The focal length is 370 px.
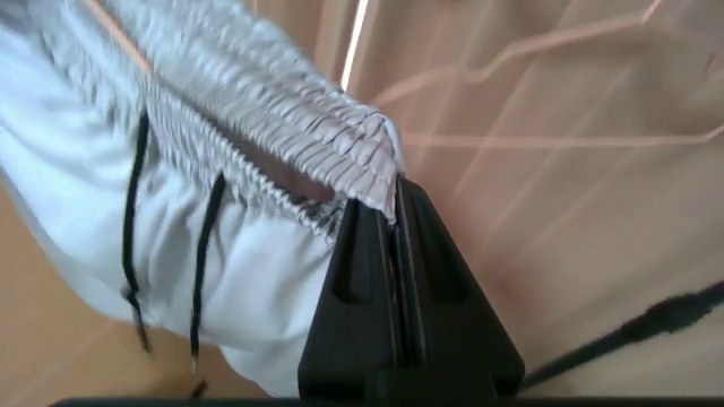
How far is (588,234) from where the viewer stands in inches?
27.11

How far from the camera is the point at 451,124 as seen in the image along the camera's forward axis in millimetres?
660

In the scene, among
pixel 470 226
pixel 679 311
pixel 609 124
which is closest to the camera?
pixel 679 311

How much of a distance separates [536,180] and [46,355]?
1219mm

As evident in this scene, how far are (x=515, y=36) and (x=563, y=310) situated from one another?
654 millimetres

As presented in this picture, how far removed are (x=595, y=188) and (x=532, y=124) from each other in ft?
0.520

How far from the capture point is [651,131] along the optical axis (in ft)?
1.738

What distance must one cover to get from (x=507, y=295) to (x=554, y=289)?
12.0 cm

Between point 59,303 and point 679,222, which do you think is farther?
point 59,303

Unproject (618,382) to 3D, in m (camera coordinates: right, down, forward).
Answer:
(0.511, 0.352, 0.721)

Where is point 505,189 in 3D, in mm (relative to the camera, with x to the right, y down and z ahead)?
(283, -31, 715)

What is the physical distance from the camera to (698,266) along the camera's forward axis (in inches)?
25.28

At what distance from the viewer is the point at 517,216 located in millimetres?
743

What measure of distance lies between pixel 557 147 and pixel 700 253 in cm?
31.2

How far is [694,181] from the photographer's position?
0.543 metres

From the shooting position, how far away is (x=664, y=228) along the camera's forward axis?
616mm

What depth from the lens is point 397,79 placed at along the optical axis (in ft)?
2.120

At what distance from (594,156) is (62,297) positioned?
1308 mm

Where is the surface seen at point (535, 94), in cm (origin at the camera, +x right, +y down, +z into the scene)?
(27.3, -17.2, 56.7)

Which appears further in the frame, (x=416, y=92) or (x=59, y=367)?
(x=59, y=367)

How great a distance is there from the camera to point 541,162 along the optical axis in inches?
25.28

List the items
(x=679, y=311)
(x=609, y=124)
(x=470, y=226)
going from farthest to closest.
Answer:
1. (x=470, y=226)
2. (x=609, y=124)
3. (x=679, y=311)

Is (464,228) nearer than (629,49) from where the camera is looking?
No
